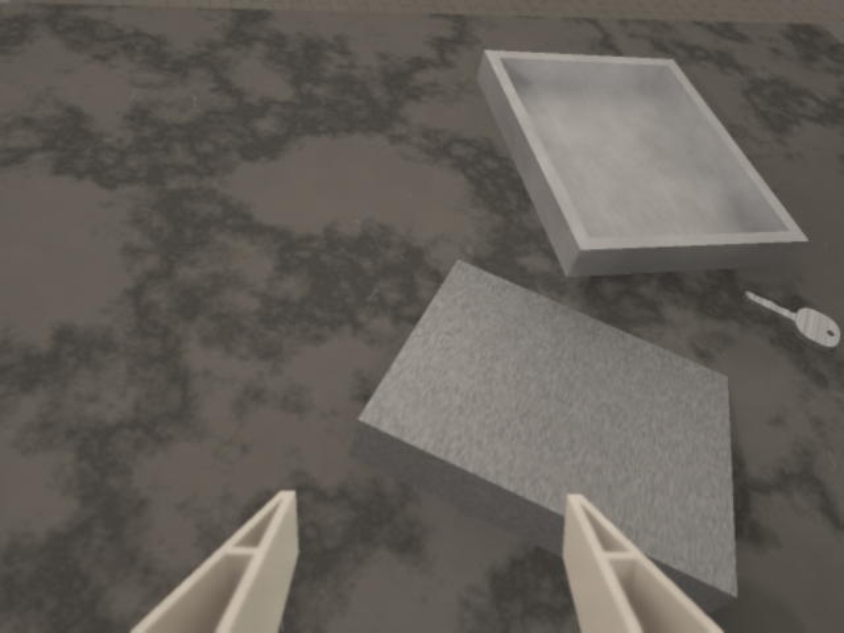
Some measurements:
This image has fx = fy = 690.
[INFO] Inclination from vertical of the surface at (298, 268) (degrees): 90 deg
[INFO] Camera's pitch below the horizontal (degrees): 50 deg
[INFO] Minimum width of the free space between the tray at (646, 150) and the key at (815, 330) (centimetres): 1.8 cm
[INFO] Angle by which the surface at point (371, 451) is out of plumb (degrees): 0 deg
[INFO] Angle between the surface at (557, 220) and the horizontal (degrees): 89 deg
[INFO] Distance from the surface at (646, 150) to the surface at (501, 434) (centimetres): 24.4 cm
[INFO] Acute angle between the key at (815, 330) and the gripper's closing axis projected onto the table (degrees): 28 deg
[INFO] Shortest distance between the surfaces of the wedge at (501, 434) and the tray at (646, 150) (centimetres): 1.9 cm
